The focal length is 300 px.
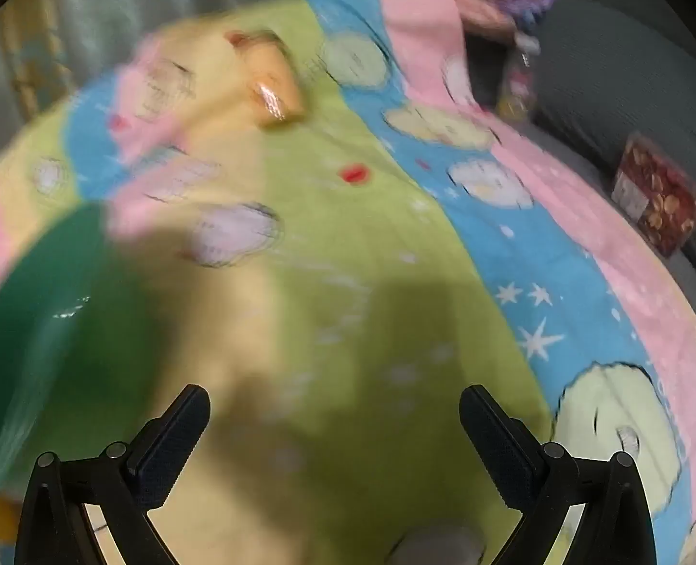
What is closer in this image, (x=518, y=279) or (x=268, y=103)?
(x=518, y=279)

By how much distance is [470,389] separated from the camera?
0.323 ft

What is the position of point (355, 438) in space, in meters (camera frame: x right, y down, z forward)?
(0.004, 0.070, 0.121)

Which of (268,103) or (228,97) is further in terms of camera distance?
(228,97)

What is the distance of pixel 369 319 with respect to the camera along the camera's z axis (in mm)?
159

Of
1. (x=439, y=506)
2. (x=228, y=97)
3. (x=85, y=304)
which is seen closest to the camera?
(x=439, y=506)

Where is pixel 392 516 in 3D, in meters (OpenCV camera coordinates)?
(0.021, 0.099, 0.097)

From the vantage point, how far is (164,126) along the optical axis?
33.0 cm

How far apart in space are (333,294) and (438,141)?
242 mm

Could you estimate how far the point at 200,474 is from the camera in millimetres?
108

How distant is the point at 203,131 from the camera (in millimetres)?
364

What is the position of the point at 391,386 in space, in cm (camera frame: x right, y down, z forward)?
(2.1, 5.0, 13.6)

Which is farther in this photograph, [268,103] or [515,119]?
[515,119]

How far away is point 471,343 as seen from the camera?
14.8cm

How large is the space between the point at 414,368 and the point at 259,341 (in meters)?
0.083

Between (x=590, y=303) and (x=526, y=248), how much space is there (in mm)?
64

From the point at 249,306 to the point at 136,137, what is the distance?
1.263 feet

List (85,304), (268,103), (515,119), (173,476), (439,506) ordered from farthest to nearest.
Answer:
(515,119) → (268,103) → (85,304) → (439,506) → (173,476)

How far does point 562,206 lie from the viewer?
23.2cm

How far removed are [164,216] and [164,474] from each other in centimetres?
24.8

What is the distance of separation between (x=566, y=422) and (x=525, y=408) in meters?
0.028

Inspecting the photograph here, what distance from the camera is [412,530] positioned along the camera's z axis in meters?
0.091

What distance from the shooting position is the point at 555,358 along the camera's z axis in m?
0.135
